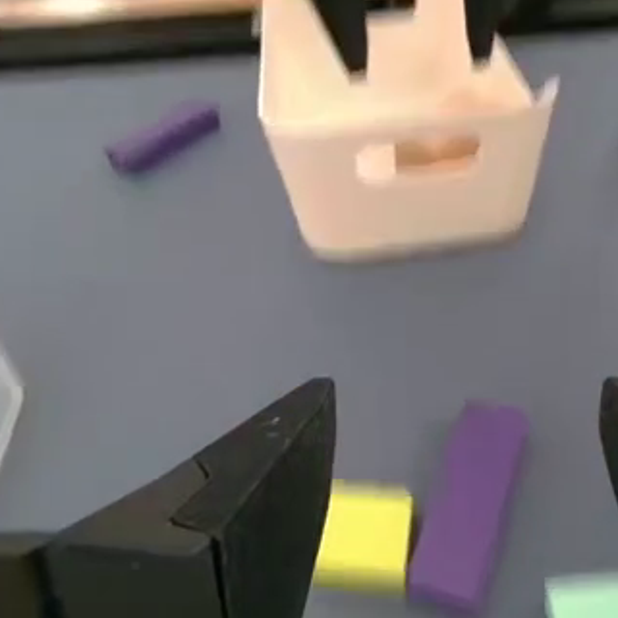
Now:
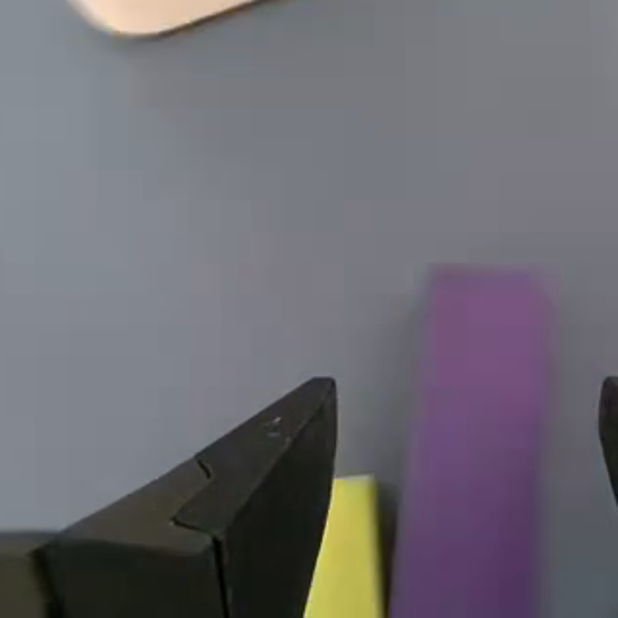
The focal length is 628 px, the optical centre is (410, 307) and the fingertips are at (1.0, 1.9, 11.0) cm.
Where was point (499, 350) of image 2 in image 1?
[491, 456]
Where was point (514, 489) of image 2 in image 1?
[491, 536]
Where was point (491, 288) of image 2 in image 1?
[494, 423]
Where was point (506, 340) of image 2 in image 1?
[497, 452]
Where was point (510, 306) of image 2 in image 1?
[503, 434]
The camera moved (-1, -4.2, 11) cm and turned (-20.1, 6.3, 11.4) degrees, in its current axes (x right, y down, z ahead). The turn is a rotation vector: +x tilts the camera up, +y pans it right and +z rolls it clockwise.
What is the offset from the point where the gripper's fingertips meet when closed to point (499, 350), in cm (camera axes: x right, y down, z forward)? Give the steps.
Match in image 1: (491, 456)
Lens distortion: small
Without the rotation = (491, 456) rotated by (20.1, -6.3, -11.4) degrees = (426, 222)
Shift in y = 222 − 350 = -128 px
Pixels from centre = 222 − 307 = -85 px
Depth = (focal length × move down − pixels from centre × move ahead) ÷ shift = (628 × (-4.2) − (-85) × 11) ÷ (-128) = (-2637.6 − (-935)) ÷ (-128) = -1702.6 ÷ (-128) = 13.3 cm
Right of the camera = (x − centre x) × depth ÷ focal length = (499 − 410) × 13.3 ÷ 628 = 1.9 cm
Down from the camera = (y − centre y) × depth ÷ focal length = (350 − 307) × 13.3 ÷ 628 = 0.9 cm
From the fingertips = (right, down, depth) − fingertips = (1.9, 0.9, 13.3) − (1.0, 1.9, 11.0) = (0.9, -1.0, 2.3) cm
Would the fingertips close on that exact spot? no
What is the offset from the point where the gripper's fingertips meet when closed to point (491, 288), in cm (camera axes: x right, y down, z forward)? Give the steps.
Match in image 1: (494, 423)
Lens distortion: small
Without the rotation = (494, 423) rotated by (20.1, -6.3, -11.4) degrees = (423, 190)
Shift in y = 190 − 288 = -98 px
Pixels from centre = 190 − 307 = -117 px
Depth = (focal length × move down − pixels from centre × move ahead) ÷ shift = (628 × (-4.2) − (-117) × 11) ÷ (-98) = (-2637.6 − (-1287)) ÷ (-98) = -1350.6 ÷ (-98) = 13.8 cm
Right of the camera = (x − centre x) × depth ÷ focal length = (491 − 410) × 13.8 ÷ 628 = 1.8 cm
Down from the camera = (y − centre y) × depth ÷ focal length = (288 − 307) × 13.8 ÷ 628 = -0.4 cm
From the fingertips = (right, down, depth) − fingertips = (1.8, -0.4, 13.8) − (1.0, 1.9, 11.0) = (0.8, -2.3, 2.8) cm
Would the fingertips close on that exact spot? no
